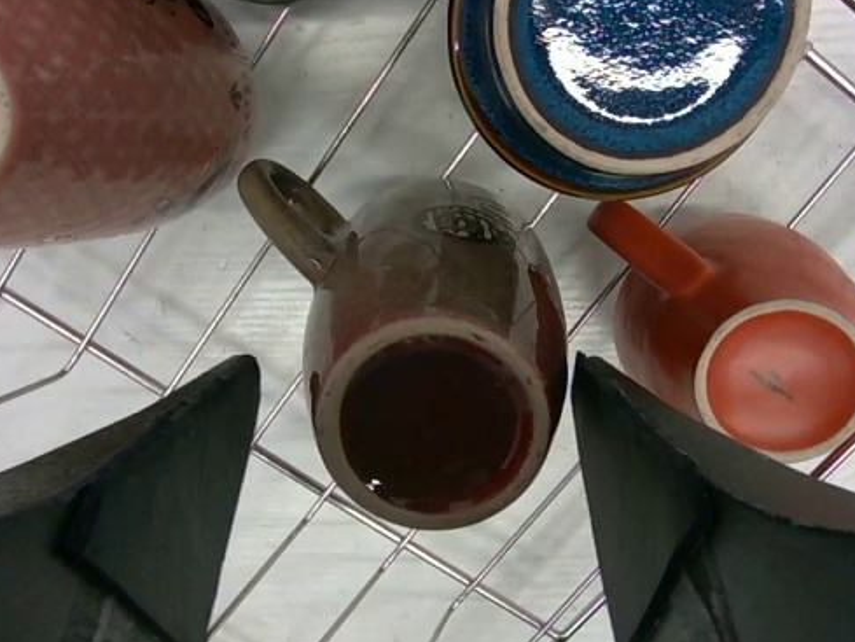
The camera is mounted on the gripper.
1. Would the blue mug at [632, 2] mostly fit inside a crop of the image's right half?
Yes.
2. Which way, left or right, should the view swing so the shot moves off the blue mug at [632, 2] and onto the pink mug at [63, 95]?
Left.
